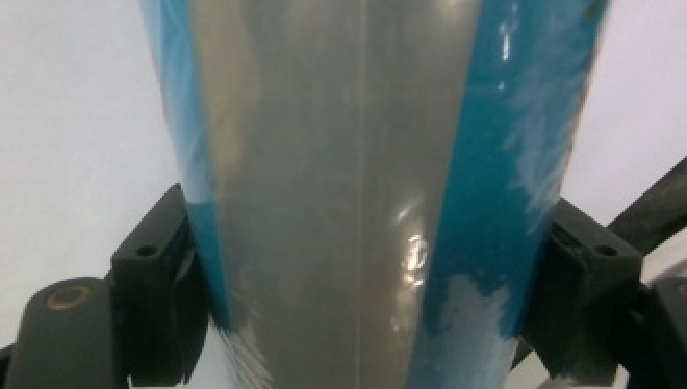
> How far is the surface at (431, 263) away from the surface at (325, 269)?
It comes to 0.6 inches.
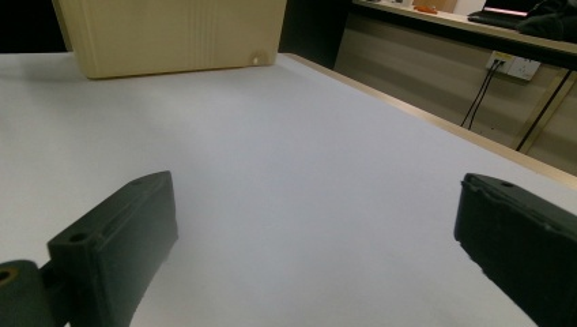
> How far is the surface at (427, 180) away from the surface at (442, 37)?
It comes to 54.1 inches.
